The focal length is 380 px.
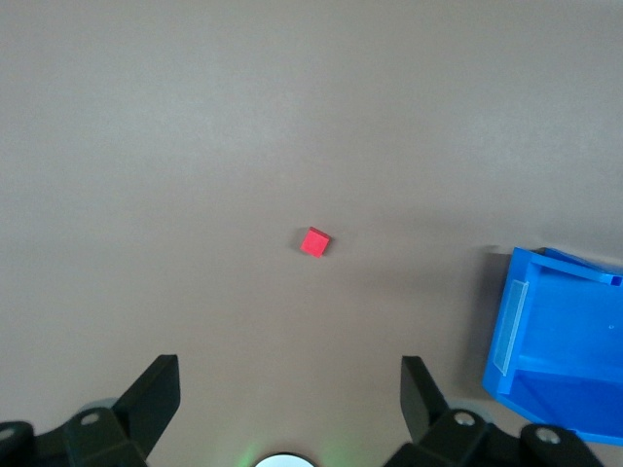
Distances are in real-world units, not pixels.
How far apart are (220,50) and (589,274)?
624 millimetres

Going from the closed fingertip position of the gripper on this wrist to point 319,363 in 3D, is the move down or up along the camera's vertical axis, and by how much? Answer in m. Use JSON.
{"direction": "down", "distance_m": 0.168}

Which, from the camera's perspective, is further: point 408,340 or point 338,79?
point 408,340

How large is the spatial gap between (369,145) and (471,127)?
0.164 m

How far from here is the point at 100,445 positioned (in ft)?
0.307

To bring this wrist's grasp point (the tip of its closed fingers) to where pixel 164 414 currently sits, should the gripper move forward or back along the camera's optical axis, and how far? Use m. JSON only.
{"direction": "back", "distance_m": 0.027}

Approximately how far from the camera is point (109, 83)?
23.95 inches

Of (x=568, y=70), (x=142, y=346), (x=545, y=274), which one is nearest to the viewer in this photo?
(x=568, y=70)

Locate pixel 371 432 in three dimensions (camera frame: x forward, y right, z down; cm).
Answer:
(71.3, 10.8, 37.1)

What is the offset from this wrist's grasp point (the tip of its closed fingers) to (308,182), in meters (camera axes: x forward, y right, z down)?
(0.463, 0.000, -0.154)

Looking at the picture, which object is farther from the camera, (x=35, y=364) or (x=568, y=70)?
(x=35, y=364)

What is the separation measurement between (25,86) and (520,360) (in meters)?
0.966

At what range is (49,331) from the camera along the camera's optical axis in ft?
2.297

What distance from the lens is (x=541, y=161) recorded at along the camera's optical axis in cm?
60.5

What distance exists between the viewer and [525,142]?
0.600m

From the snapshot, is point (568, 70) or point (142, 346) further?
point (142, 346)

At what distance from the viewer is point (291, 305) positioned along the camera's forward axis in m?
0.670

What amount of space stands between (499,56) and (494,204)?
22.9cm

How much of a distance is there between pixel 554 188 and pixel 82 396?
0.935 metres

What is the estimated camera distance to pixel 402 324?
668 mm

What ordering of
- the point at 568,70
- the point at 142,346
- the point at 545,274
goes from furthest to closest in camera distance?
1. the point at 142,346
2. the point at 545,274
3. the point at 568,70

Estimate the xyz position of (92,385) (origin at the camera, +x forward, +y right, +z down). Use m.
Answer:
(0.719, -0.426, 0.285)

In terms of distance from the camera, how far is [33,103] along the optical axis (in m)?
0.619

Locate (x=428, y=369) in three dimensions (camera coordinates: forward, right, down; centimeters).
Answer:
(68.3, 20.8, 23.9)

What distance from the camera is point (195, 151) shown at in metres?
0.624

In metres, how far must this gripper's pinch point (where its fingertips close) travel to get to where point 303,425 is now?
0.627

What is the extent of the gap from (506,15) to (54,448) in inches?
27.88
